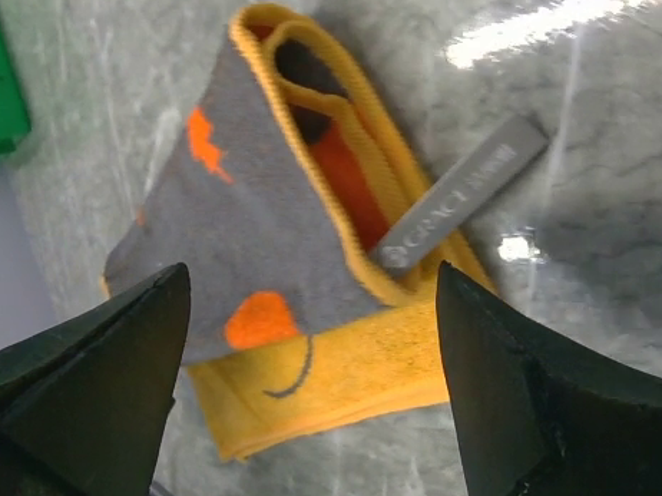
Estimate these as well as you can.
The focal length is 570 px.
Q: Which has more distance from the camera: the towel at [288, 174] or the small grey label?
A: towel
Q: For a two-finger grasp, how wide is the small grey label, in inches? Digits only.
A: 0.5
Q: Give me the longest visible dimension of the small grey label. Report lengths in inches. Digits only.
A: 2.2
